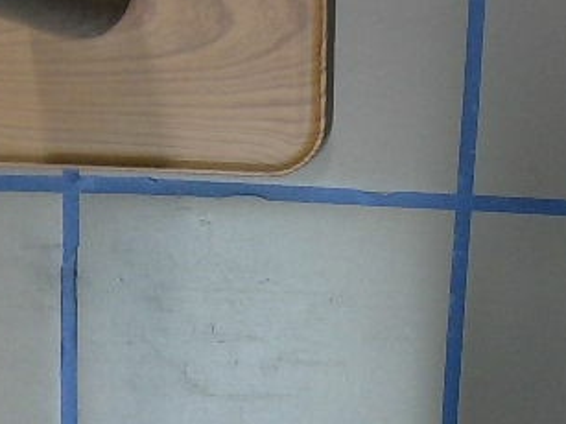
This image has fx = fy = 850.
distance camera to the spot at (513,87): 509 millimeters
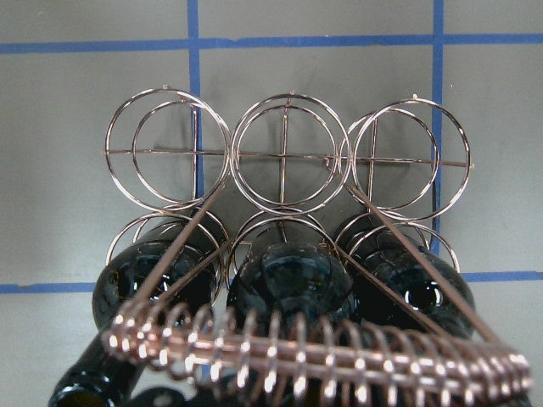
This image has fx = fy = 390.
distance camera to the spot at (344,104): 385 millimeters
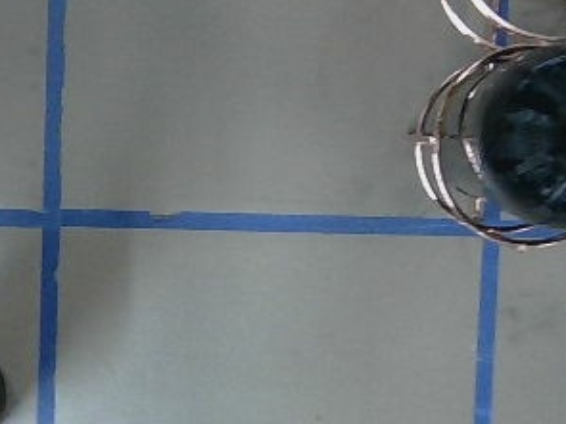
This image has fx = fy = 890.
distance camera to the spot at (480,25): 481 millimeters
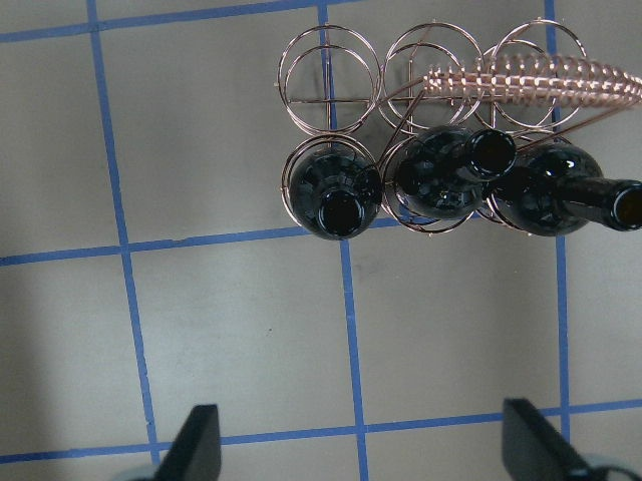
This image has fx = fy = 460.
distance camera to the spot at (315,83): 494 millimeters
